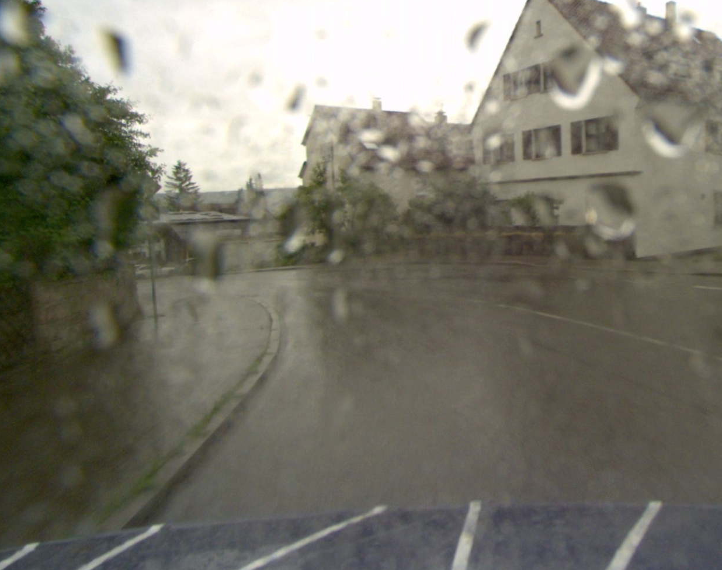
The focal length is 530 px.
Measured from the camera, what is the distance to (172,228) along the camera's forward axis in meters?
64.5

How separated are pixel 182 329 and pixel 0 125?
4372mm

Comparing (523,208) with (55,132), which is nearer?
(55,132)

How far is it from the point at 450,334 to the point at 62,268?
225 inches

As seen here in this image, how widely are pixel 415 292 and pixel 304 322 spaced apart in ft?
11.8

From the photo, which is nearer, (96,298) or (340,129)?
(96,298)

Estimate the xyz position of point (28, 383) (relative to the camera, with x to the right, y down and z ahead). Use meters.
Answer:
(-3.69, 1.09, 7.36)

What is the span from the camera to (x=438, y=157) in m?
36.6

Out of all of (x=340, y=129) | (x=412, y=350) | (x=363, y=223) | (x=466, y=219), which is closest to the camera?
(x=412, y=350)

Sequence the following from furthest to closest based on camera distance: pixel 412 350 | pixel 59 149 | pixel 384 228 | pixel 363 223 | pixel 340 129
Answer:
pixel 340 129 → pixel 363 223 → pixel 384 228 → pixel 59 149 → pixel 412 350

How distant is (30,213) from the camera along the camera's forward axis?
907cm

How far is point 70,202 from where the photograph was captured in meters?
9.56

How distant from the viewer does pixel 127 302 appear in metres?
11.4

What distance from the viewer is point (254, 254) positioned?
49260 millimetres

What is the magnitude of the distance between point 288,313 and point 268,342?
364 cm

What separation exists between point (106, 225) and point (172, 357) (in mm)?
3264

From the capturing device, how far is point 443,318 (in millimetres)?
9676

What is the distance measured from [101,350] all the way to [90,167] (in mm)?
3179

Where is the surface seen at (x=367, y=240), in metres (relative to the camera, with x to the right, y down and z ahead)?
(0.70, -2.57, 31.06)

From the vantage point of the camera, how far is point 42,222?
8.50m

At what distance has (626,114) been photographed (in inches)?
683

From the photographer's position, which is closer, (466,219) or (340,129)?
(466,219)

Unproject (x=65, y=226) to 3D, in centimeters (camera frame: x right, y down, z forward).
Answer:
(-437, -97, 945)
